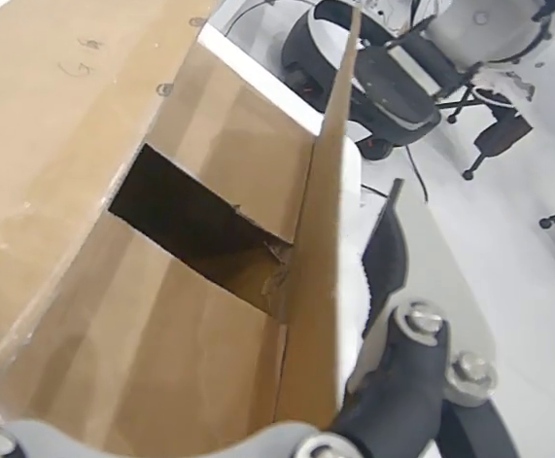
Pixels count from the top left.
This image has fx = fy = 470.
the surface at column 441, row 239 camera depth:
12cm
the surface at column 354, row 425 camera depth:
8cm
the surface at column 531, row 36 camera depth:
33cm
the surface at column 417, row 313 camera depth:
10cm
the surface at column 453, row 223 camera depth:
260cm
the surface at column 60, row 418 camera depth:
17cm
